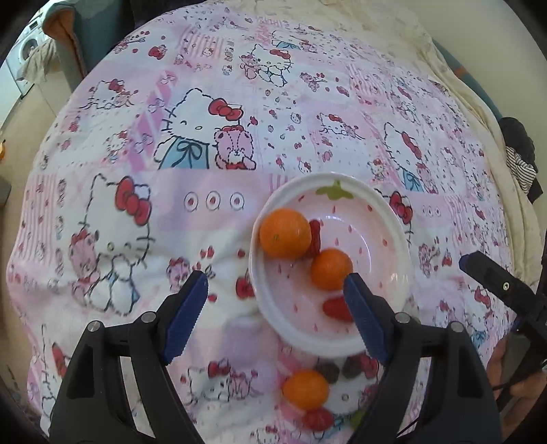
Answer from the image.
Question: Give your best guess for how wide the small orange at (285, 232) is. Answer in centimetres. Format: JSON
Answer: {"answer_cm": 4.4}

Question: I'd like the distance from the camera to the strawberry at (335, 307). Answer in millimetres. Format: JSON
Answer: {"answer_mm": 195}

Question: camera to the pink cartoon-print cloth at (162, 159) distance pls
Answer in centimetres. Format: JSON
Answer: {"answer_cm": 18.3}

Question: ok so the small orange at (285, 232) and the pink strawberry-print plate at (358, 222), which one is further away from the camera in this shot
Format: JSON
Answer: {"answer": "pink strawberry-print plate"}

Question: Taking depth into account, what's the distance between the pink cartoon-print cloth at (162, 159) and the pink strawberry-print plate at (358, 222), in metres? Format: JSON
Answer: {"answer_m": 0.235}

